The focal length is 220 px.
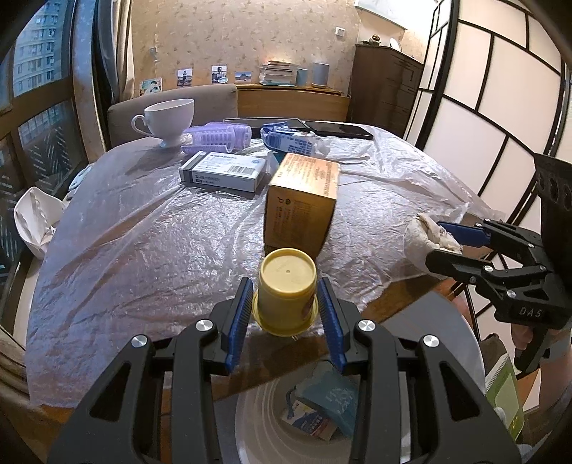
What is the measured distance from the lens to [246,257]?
0.166m

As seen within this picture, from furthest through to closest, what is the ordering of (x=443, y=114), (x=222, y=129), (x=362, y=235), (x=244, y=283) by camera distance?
(x=443, y=114) → (x=222, y=129) → (x=362, y=235) → (x=244, y=283)

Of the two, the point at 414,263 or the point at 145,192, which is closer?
the point at 414,263

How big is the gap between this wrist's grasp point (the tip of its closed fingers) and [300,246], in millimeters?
44

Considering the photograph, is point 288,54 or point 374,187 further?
point 288,54

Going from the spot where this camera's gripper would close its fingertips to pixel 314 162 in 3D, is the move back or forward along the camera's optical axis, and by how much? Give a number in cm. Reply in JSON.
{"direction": "forward", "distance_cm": 3.6}

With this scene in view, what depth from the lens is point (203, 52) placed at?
1168 mm

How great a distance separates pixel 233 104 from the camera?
1.304 metres

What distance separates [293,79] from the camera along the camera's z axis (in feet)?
4.819

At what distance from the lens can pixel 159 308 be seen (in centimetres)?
12.5

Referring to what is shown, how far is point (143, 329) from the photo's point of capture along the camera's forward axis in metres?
0.112

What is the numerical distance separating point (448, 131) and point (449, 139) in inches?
1.84

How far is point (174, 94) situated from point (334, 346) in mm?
1594

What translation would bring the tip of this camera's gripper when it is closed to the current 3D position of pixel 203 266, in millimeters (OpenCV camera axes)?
(-60, -9, 24)

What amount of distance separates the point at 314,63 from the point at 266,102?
1.944 feet

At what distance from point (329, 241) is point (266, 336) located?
0.098 m

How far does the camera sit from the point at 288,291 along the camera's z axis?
0.083 metres

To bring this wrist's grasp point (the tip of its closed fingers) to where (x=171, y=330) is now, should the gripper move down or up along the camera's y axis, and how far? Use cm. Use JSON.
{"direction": "down", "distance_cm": 2.7}

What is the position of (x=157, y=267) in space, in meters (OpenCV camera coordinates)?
(-0.098, 0.027, 0.147)

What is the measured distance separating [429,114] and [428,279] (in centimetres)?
125.6

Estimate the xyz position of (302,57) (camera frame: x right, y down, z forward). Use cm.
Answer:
(15.4, -149.0, 142.2)

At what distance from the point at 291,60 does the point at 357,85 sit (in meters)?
0.631

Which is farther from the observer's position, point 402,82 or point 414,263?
point 402,82

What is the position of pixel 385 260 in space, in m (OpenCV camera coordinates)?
(0.088, 0.024, 0.177)

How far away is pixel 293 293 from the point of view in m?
0.083

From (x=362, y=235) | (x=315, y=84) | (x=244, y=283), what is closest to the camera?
(x=244, y=283)

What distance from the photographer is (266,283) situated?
0.282ft
